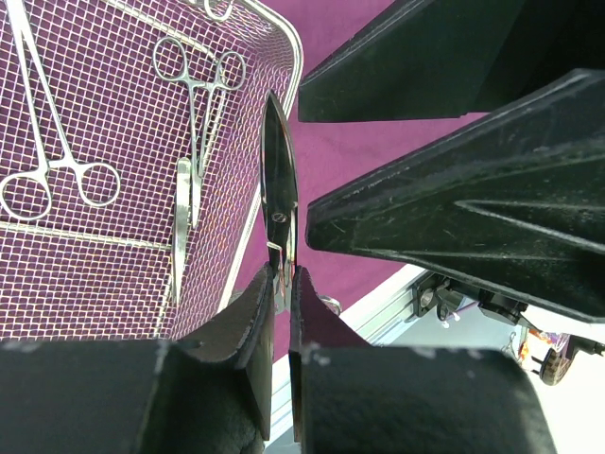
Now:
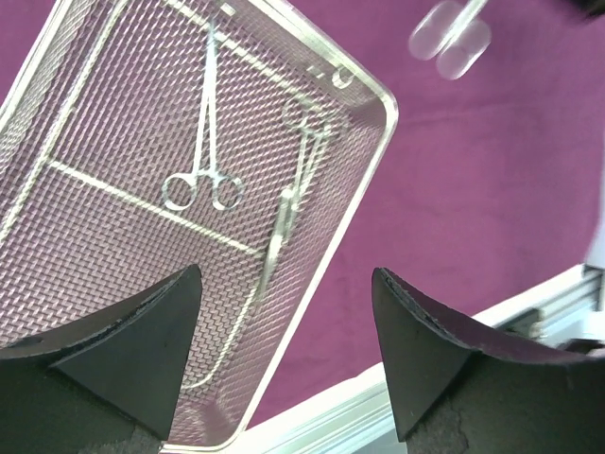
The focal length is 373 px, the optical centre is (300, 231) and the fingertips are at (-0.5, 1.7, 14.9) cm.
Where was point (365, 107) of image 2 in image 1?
[264, 40]
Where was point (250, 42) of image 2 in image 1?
out of view
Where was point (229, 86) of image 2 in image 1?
[60, 31]
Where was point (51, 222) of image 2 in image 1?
out of view
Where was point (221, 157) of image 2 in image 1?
[78, 137]
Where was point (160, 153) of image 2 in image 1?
out of view
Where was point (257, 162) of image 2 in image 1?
[133, 133]
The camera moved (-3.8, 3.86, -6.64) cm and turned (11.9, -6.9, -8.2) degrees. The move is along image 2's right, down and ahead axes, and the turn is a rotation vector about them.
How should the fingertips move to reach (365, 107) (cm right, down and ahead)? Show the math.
Same point in image 1: (264, 40)
Lens distortion: small
Corrected for the turn = (264, 40) rotated by (-11.9, 6.9, 8.2) degrees = (330, 130)
Parallax in x = 330 - 365 = -35 px
Pixels from centre = 330 - 300 = 30 px
Depth = (focal length × move right - pixels from centre × move ahead) / parallax = (373 × (-3.8) - 30 × (-6.64)) / (-35) = (-1417.4 - (-199.2)) / (-35) = -1218.2 / (-35) = 34.8 cm
Right of the camera = (x - centre x) × depth / focal length = (365 - 300) × 34.8 / 373 = 6.1 cm
Down from the camera = (y - centre y) × depth / focal length = (107 - 231) × 34.8 / 373 = -11.6 cm
Offset = (right, down, depth) - fingertips = (6.1, -11.6, 34.8) - (-0.5, 1.7, 14.9) = (6.6, -13.3, 19.9) cm
Is that point where the fingertips would close? no
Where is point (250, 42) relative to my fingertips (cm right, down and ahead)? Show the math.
Same point in image 1: out of view, so can't triangulate
Depth ≈ 31.7 cm
Right of the camera = (x - centre x) × depth / focal length = (250 - 300) × 31.7 / 373 = -4.2 cm
Down from the camera = (y - centre y) × depth / focal length = (42 - 231) × 31.7 / 373 = -16.1 cm
Offset = (right, down, depth) - fingertips = (-4.2, -16.1, 31.7) - (-0.5, 1.7, 14.9) = (-3.7, -17.8, 16.8) cm
Is that point where the fingertips would close? no
